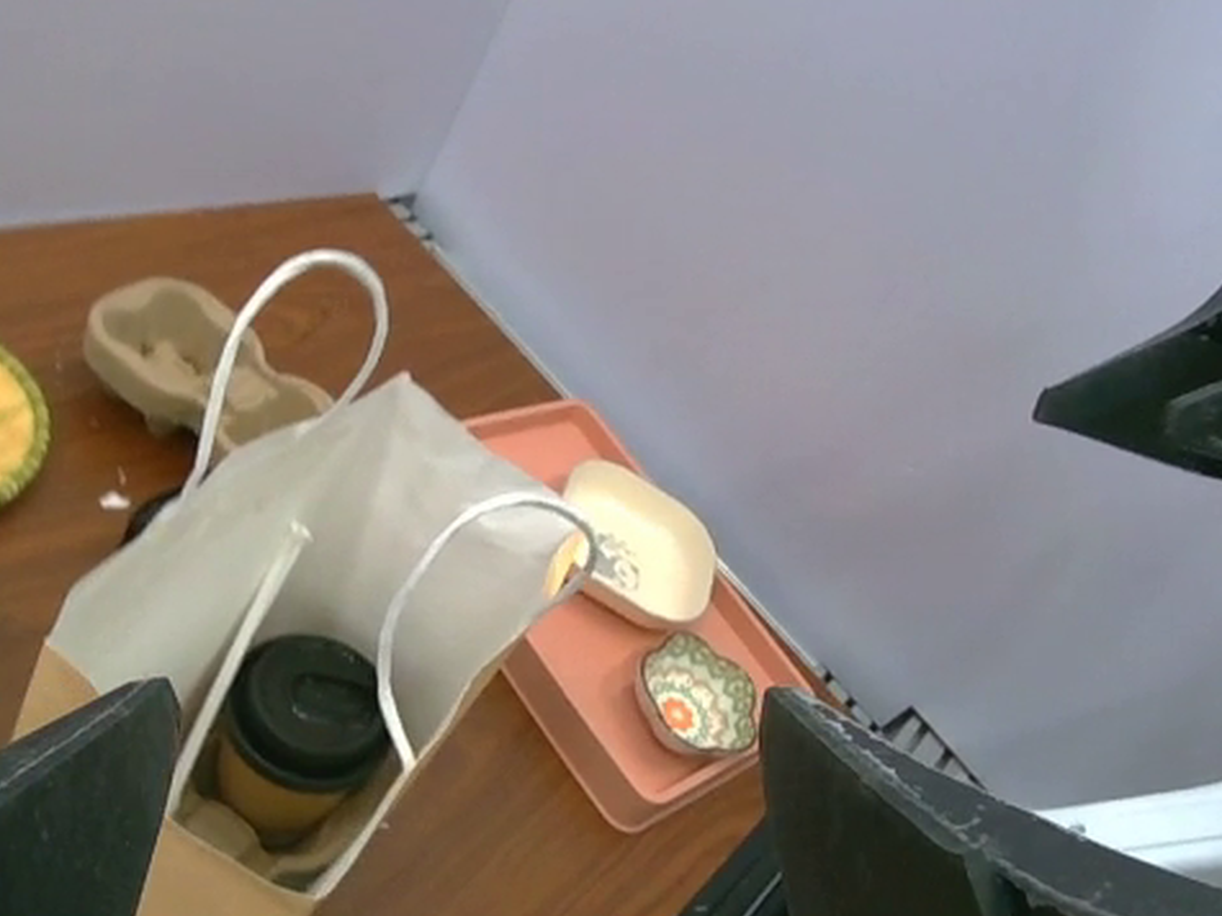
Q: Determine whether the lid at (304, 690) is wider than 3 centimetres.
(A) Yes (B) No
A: A
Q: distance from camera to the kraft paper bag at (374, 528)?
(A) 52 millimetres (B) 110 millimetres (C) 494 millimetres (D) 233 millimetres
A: C
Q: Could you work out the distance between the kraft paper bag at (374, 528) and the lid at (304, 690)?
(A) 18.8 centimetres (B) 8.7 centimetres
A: B
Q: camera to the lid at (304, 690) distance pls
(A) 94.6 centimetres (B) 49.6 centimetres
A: B
